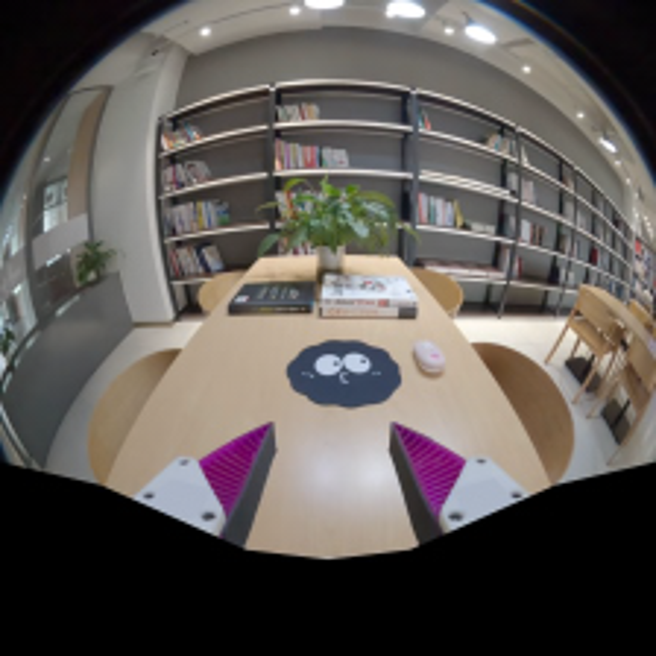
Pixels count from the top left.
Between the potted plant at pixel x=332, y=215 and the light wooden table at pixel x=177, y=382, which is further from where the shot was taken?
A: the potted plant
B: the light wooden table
A

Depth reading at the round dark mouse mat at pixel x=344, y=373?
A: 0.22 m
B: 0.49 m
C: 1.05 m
B

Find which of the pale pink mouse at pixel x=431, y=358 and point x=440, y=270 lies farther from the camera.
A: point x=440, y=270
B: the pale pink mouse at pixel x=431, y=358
A

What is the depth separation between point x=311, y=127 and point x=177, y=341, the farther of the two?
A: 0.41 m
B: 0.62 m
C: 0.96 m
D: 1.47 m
A

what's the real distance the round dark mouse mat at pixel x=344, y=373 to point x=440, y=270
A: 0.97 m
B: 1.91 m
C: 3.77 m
B

